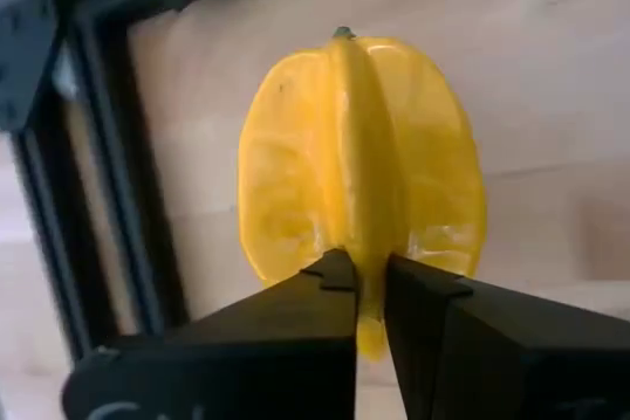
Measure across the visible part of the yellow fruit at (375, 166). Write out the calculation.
Physical span ≈ 7.7 cm
Opposite edges: (256, 271), (455, 98)
Span in the image = √((455 − 256)² + (271 − 98)²) = 264 px
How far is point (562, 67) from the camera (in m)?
0.13
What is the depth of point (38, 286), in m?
0.22
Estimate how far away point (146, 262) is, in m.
0.19
